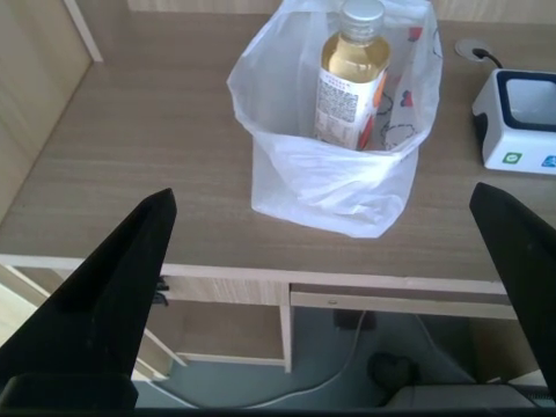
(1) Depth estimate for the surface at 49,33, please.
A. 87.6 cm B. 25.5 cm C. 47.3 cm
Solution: C. 47.3 cm
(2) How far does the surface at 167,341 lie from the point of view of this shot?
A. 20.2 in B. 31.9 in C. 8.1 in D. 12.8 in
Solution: B. 31.9 in
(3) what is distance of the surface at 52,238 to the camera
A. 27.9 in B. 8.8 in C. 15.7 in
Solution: C. 15.7 in
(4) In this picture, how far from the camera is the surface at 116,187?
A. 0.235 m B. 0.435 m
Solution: B. 0.435 m
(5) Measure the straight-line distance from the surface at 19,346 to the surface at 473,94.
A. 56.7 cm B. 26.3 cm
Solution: A. 56.7 cm
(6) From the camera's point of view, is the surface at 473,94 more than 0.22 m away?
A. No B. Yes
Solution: B. Yes
